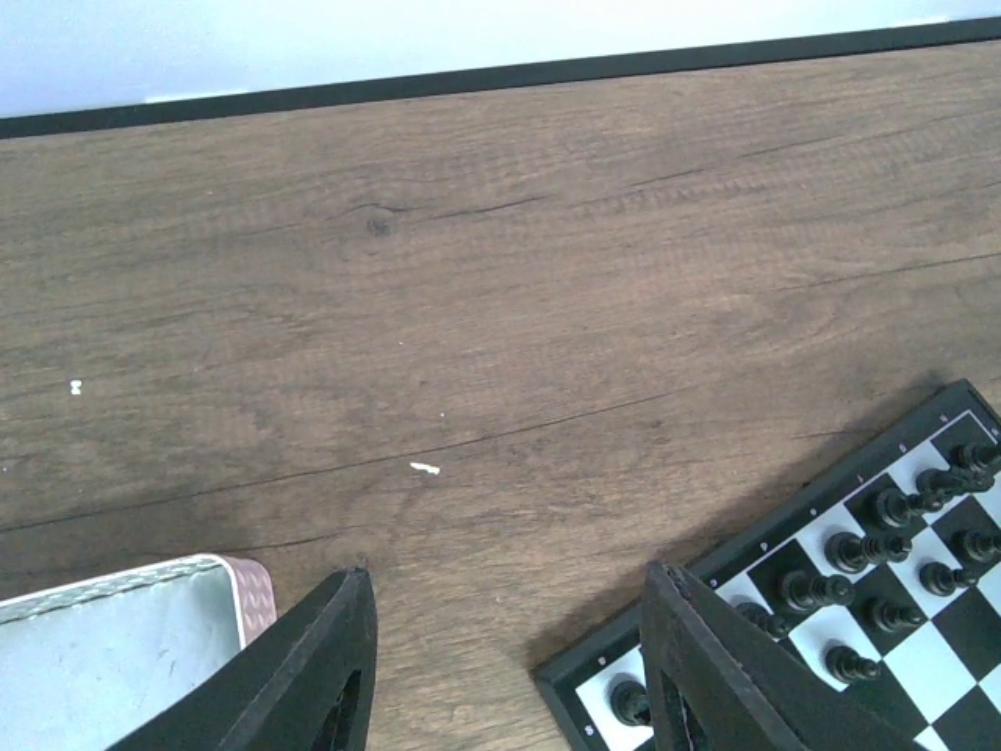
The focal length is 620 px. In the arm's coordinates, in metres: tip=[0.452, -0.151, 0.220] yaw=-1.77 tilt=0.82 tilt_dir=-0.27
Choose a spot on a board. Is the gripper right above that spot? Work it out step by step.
Board: pixel (936, 689)
Going straight down, the gripper lands at: (476, 619)
Error right in the picture ≈ 0.207 m
Error up in the picture ≈ -0.031 m
Picture right, in the arm's axes = (cos(yaw), sin(yaw)) = (cos(-1.77), sin(-1.77)) = (-0.198, -0.980)
Picture up, in the arm's axes = (-sin(yaw), cos(yaw)) = (0.980, -0.198)
Move = error right · picture right + error up · picture up = 0.207 · (-0.198, -0.980) + (-0.031) · (0.980, -0.198) = (-0.071, -0.197) m
Goal = tip + move = (0.452, -0.151) + (-0.071, -0.197) = (0.381, -0.348) m
Length of the move = √((-0.071)² + (-0.197)²) = 0.209 m
Lined up (within 0.02 m)? 0.209 ≥ 0.02, so no
